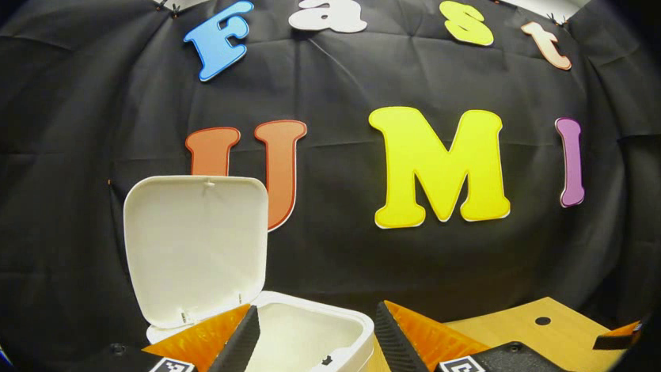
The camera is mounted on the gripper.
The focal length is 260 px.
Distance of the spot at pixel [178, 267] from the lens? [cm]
roughly 20.6 centimeters
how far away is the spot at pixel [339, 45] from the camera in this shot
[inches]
roughly 22.9 inches
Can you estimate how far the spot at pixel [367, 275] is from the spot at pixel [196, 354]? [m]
roughly 0.495 meters
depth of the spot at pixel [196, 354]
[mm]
roughly 71 millimeters
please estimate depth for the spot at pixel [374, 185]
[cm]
roughly 53.3 centimeters
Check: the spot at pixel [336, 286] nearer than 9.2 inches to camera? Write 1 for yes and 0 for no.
0
